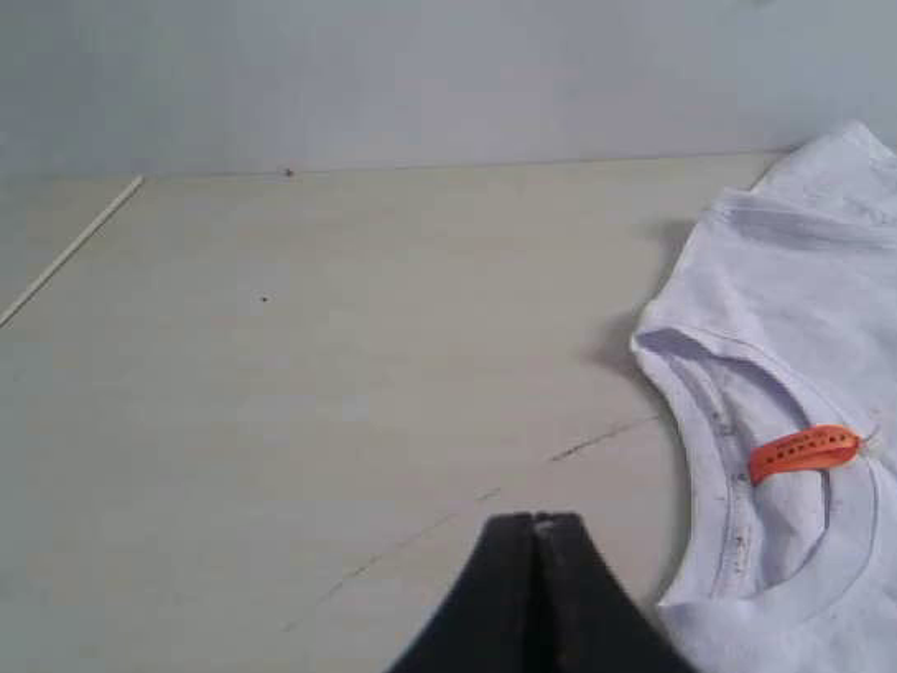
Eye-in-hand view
Query: Sliding the orange tag at pixel (825,445) straight sideways out of the frame, which way is the longer trip, left or right?
Result: left
Query: On which side of the orange tag at pixel (825,445), left or right as the camera sees it, should a brace go so it doesn't tip when the gripper pulls it sideways?
Result: left
